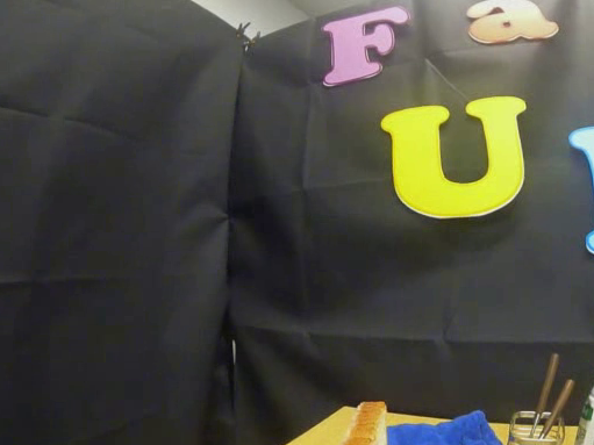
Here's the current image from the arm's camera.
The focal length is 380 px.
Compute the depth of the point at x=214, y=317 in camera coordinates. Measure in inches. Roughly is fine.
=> ~39 in
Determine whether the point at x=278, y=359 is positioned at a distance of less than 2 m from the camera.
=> yes
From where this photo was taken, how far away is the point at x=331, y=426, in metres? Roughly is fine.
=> ~0.67 m
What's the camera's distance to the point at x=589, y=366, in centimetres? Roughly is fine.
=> ~51 cm
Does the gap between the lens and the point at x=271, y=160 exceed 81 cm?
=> yes
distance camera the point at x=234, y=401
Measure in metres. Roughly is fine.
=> ~0.99 m
